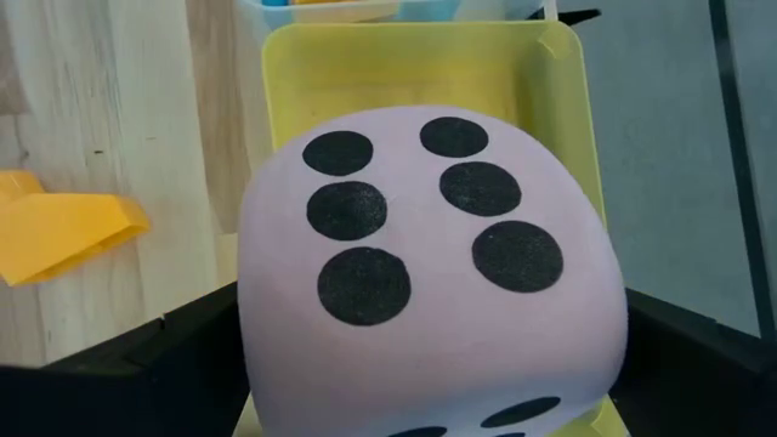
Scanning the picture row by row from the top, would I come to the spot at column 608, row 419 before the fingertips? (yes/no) No.
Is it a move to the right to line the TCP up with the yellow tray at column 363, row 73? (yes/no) No.
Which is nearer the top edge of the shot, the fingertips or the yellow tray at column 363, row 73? The yellow tray at column 363, row 73.
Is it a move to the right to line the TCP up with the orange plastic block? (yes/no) No.
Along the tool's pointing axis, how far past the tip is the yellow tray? 18.4cm.
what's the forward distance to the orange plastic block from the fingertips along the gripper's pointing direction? 9.3cm.
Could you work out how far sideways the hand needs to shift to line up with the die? Left 0.4cm.
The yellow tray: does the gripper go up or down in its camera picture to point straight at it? Up.
